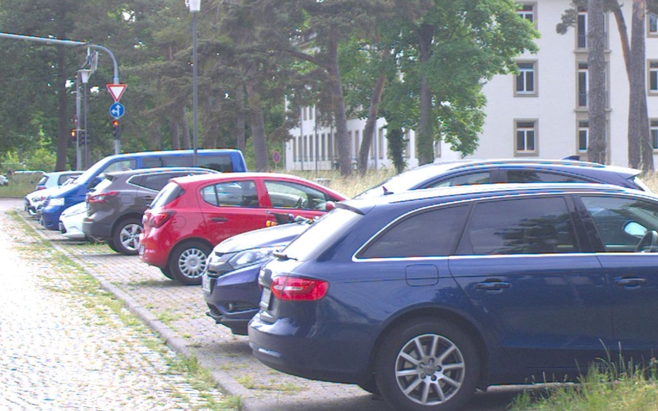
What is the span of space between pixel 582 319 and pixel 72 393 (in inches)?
156

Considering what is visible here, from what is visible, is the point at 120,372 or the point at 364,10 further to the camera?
the point at 364,10

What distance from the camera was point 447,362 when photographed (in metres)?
12.7

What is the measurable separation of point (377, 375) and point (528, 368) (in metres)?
0.94

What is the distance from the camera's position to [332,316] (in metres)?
12.7

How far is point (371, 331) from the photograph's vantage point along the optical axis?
41.6 ft

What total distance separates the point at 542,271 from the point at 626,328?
63 centimetres

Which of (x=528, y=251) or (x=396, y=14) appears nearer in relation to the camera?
(x=528, y=251)

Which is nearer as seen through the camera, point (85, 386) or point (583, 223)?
point (583, 223)

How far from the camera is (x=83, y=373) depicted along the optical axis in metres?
16.1

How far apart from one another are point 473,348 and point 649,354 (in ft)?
3.61

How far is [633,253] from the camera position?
14224mm

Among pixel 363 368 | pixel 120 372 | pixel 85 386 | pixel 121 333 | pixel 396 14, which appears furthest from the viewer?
pixel 396 14

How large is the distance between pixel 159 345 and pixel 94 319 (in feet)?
8.55

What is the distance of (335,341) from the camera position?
41.6 feet

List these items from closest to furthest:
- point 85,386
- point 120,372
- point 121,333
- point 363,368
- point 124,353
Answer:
point 363,368 → point 85,386 → point 120,372 → point 124,353 → point 121,333

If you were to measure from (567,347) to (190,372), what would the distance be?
470cm

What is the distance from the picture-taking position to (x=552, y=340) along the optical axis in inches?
503

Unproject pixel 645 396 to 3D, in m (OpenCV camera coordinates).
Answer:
(1.78, 1.07, 11.54)

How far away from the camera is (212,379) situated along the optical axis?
16183mm

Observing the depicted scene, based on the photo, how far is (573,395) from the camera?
11856 mm

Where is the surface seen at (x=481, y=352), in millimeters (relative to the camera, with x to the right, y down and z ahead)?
(940, 900, 12649)

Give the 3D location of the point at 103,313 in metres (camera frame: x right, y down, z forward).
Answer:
(-2.50, 1.19, 22.82)
